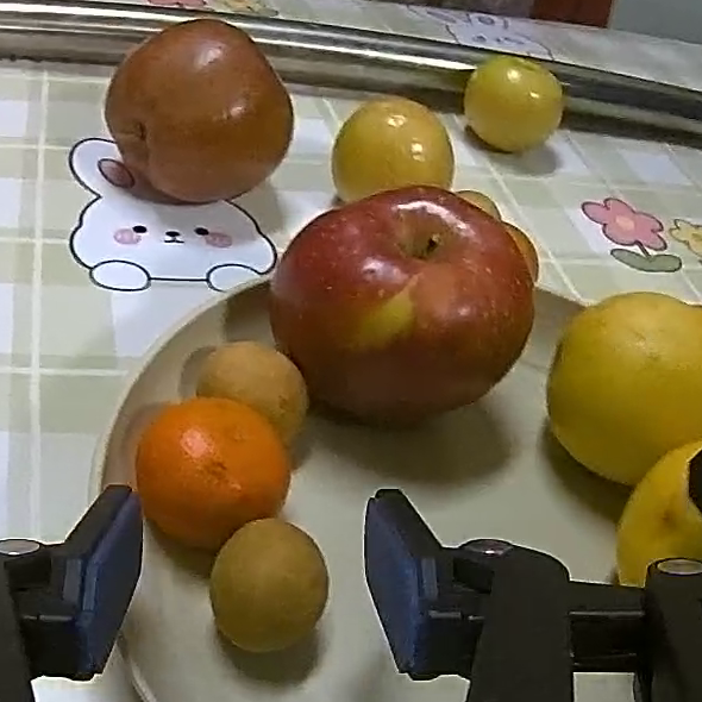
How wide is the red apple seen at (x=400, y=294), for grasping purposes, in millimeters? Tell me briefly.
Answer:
To grasp the red apple seen at (x=400, y=294), the gripper must open about 68 millimetres.
